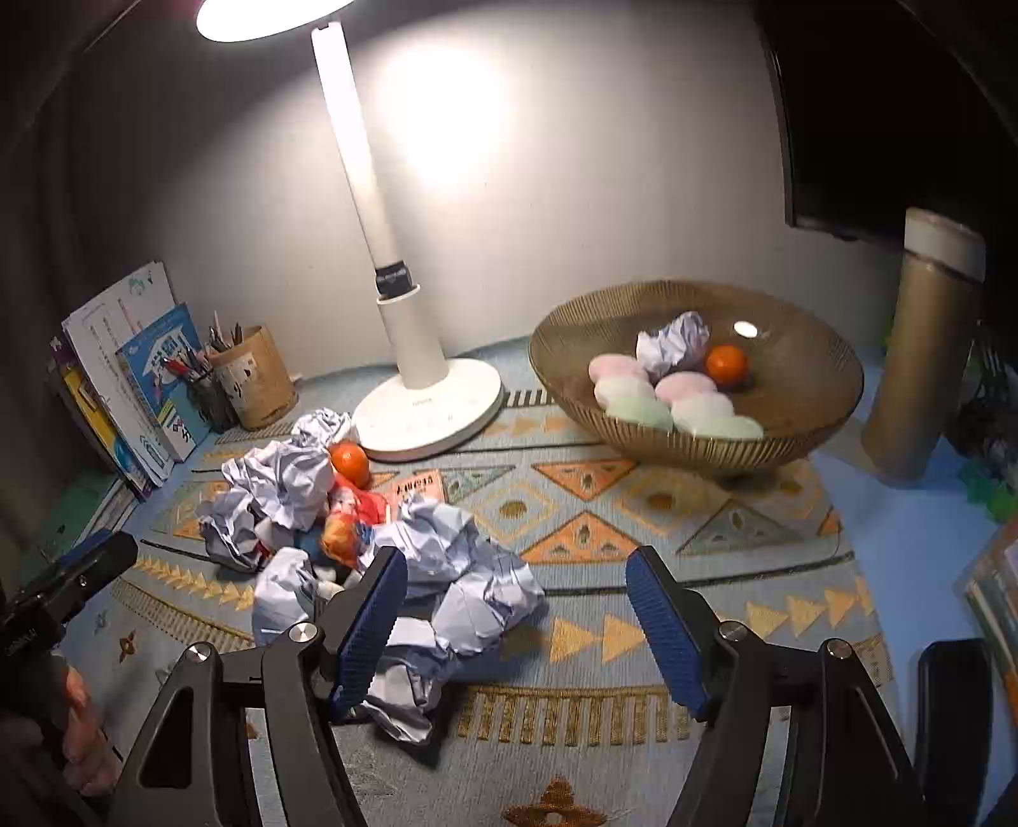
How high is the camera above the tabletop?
20cm
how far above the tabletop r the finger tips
9cm
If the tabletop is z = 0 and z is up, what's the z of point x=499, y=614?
4cm
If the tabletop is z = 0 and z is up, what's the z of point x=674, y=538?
0cm
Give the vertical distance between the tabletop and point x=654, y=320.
4cm
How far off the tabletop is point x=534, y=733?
0cm
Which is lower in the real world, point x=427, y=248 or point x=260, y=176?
point x=427, y=248
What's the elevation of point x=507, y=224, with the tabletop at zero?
15cm
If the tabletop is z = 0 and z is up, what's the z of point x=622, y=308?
5cm
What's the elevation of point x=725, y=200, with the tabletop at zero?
17cm
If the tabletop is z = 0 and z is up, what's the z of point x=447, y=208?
19cm
